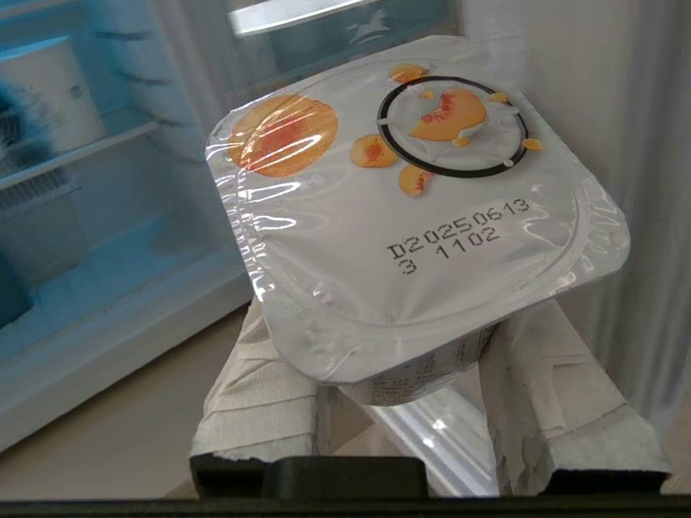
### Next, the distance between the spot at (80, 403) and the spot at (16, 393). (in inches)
2 inches

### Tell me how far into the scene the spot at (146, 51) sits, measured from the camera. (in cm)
40 centimeters

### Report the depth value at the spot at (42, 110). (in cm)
42 centimeters

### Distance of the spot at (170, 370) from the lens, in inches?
19 inches

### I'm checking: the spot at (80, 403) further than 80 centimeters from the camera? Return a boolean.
false

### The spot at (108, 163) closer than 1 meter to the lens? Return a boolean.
true

